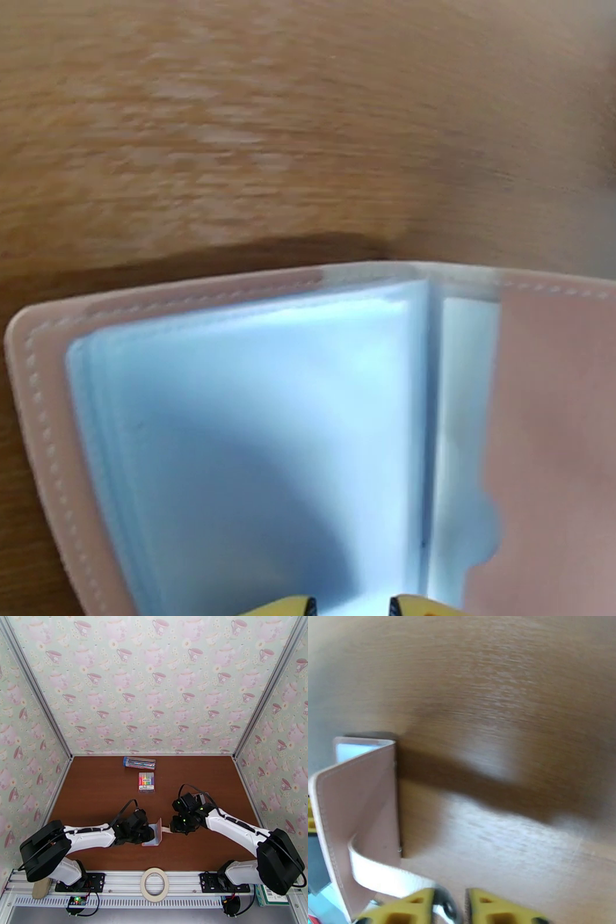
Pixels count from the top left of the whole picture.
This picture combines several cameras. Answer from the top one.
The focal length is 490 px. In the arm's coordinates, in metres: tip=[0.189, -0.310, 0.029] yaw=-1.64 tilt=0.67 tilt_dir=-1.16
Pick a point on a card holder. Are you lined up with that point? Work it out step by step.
Card holder: at (614, 465)
Going straight down, the gripper lands at: (332, 574)
Offset right in the picture ≈ 0.027 m
Offset up in the picture ≈ 0.035 m
Picture right, in the arm's axes = (cos(yaw), sin(yaw)) = (cos(-1.64), sin(-1.64)) = (-0.069, -0.998)
Picture up, in the arm's axes = (-sin(yaw), cos(yaw)) = (0.998, -0.069)
Move = offset right × picture right + offset up × picture up = 0.027 × (-0.069, -0.998) + 0.035 × (0.998, -0.069) = (0.033, -0.029) m
Target = tip + move = (0.189, -0.310) + (0.033, -0.029) = (0.222, -0.339) m
Length of the move = √(0.033² + (-0.029)²) = 0.044 m
Lined up (within 0.02 m)? 0.044 ≥ 0.02, so no
